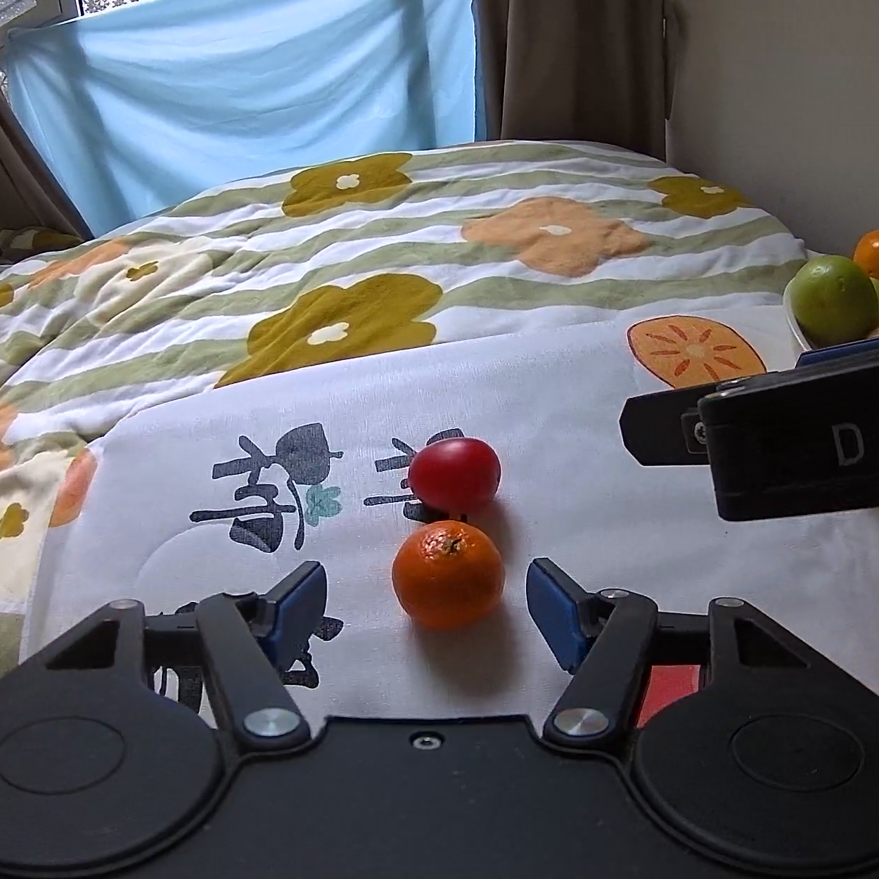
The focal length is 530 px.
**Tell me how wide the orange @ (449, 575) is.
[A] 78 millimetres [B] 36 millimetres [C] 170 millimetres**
B

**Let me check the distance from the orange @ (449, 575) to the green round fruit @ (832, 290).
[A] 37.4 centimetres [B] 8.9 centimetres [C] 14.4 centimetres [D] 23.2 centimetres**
D

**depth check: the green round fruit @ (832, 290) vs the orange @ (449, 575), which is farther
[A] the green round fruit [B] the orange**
A

